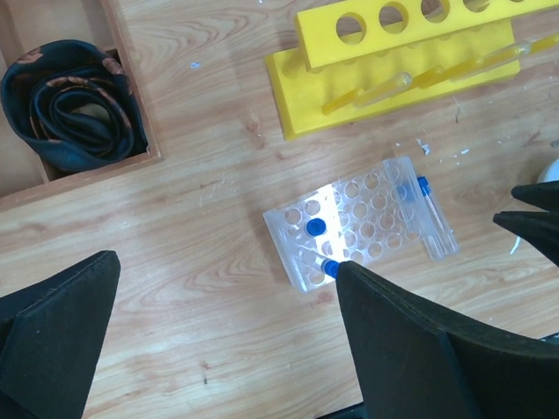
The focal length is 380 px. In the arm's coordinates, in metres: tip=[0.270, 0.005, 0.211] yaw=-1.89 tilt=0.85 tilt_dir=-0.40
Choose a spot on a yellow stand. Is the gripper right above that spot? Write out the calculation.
Yellow stand: pixel (444, 47)
Where the gripper would land: (208, 229)
Error right in the image ≈ 0.213 m
Error up in the image ≈ 0.171 m
Image right, in the arm's axes = (cos(yaw), sin(yaw)) = (cos(-1.89), sin(-1.89)) = (-0.314, -0.949)
Image up, in the arm's axes = (-sin(yaw), cos(yaw)) = (0.949, -0.314)
Move = error right × image right + error up × image up = 0.213 × (-0.314, -0.949) + 0.171 × (0.949, -0.314) = (0.095, -0.256) m
New position = tip + move = (0.270, 0.005) + (0.095, -0.256) = (0.365, -0.251) m
Distance to move = √(0.095² + (-0.256)²) = 0.273 m
Lined up (within 0.02 m)? 0.273 ≥ 0.02, so no
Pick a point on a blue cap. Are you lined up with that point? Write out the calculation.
Blue cap: pixel (315, 224)
Where the gripper would land: (208, 229)
Error right in the image ≈ 0.074 m
Error up in the image ≈ 0.010 m
Image right, in the arm's axes = (cos(yaw), sin(yaw)) = (cos(-1.89), sin(-1.89)) = (-0.314, -0.949)
Image up, in the arm's axes = (-sin(yaw), cos(yaw)) = (0.949, -0.314)
Move = error right × image right + error up × image up = 0.074 × (-0.314, -0.949) + 0.010 × (0.949, -0.314) = (-0.014, -0.073) m
New position = tip + move = (0.270, 0.005) + (-0.014, -0.073) = (0.256, -0.068) m
Distance to move = √((-0.014)² + (-0.073)²) = 0.074 m
Lined up (within 0.02 m)? 0.074 ≥ 0.02, so no
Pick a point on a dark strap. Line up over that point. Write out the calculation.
Dark strap: pixel (69, 101)
Where the gripper would land: (208, 229)
Error right in the image ≈ -0.108 m
Error up in the image ≈ 0.097 m
Image right, in the arm's axes = (cos(yaw), sin(yaw)) = (cos(-1.89), sin(-1.89)) = (-0.314, -0.949)
Image up, in the arm's axes = (-sin(yaw), cos(yaw)) = (0.949, -0.314)
Move = error right × image right + error up × image up = -0.108 × (-0.314, -0.949) + 0.097 × (0.949, -0.314) = (0.126, 0.072) m
New position = tip + move = (0.270, 0.005) + (0.126, 0.072) = (0.396, 0.077) m
Distance to move = √(0.126² + 0.072²) = 0.145 m
Lined up before moving (within 0.02 m)? 0.145 ≥ 0.02, so no
